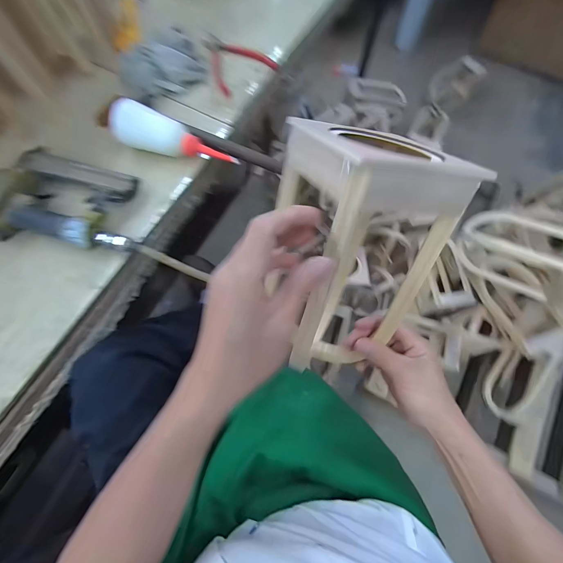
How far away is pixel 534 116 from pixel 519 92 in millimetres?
140

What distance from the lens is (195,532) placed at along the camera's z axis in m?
0.306

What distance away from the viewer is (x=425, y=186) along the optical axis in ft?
0.679

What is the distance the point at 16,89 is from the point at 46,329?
386mm

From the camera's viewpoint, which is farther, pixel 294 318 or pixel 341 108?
pixel 341 108

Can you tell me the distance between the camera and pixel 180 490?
22.0 cm

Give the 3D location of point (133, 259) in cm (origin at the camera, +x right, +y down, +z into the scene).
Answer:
(-22.1, -3.3, 44.1)

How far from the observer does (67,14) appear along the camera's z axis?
17.56 inches

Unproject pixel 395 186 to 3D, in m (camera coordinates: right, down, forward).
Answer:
(0.077, -0.065, 0.201)

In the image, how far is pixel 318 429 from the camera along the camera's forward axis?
0.450 meters

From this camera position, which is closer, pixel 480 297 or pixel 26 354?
pixel 26 354

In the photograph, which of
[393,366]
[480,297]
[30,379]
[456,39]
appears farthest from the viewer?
[456,39]

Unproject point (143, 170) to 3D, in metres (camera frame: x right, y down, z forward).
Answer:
(-0.238, -0.191, 0.508)

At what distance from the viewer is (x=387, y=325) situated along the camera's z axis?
1.024ft

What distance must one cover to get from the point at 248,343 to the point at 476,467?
0.850ft

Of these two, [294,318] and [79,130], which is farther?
[79,130]

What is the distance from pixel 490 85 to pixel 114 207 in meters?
1.789

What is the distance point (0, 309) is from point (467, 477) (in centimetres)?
59.2

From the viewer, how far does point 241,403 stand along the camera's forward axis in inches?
16.16

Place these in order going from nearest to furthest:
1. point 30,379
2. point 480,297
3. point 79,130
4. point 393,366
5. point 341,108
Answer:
point 393,366 < point 30,379 < point 79,130 < point 480,297 < point 341,108

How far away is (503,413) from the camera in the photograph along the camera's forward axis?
0.874 metres

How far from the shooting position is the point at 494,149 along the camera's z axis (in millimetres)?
1548

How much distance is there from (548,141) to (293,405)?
72.26 inches
